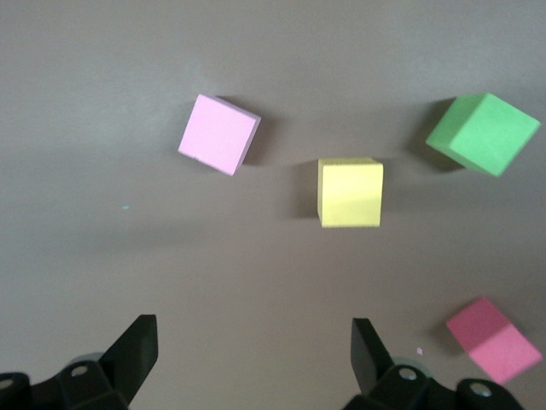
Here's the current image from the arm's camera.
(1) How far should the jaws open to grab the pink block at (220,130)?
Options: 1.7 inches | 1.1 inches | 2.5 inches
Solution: 2.5 inches
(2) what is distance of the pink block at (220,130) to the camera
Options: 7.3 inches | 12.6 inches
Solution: 12.6 inches
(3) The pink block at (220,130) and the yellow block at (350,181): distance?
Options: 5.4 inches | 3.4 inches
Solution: 5.4 inches
